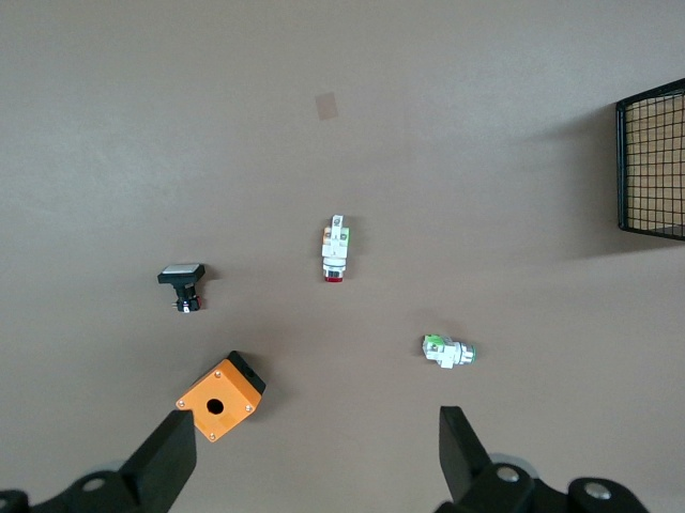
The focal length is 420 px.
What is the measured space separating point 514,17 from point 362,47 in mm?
178

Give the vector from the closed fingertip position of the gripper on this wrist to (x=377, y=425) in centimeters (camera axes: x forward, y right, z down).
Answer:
(41.7, 5.4, 17.0)

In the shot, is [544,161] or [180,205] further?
[180,205]

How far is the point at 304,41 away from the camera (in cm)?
49.1

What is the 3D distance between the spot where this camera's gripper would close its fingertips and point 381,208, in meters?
0.39

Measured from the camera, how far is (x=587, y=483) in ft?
0.33

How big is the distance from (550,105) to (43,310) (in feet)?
2.35

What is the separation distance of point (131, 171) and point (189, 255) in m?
0.13

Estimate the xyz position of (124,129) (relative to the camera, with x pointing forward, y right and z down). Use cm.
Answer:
(52.1, -28.0, -16.7)

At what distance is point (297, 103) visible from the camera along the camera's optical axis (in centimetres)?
50.5

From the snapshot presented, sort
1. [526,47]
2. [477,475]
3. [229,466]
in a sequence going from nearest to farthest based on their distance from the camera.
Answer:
[477,475] < [526,47] < [229,466]

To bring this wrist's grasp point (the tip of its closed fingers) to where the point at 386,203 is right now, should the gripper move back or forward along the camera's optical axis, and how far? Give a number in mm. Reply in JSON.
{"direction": "forward", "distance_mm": 359}

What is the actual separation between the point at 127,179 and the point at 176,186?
6.4 centimetres

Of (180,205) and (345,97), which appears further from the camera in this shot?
(180,205)

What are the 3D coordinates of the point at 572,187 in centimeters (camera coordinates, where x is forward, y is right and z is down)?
(50.7, 27.8, -9.1)

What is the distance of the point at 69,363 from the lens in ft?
1.92

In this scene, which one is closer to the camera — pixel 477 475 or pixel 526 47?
pixel 477 475

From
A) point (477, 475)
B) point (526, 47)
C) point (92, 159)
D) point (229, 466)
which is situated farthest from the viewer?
point (229, 466)

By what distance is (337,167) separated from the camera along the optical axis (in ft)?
1.70

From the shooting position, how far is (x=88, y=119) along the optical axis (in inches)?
20.51

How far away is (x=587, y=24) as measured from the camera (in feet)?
1.55

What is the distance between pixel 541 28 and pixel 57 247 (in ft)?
2.20

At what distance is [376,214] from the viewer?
526mm

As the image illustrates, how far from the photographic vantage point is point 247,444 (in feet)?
1.96

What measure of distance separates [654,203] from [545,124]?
161 mm

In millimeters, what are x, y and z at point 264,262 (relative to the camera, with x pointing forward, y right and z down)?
(545, -106, 2)

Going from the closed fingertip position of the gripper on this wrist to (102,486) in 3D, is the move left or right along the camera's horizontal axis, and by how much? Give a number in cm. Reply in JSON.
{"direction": "left", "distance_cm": 5.0}
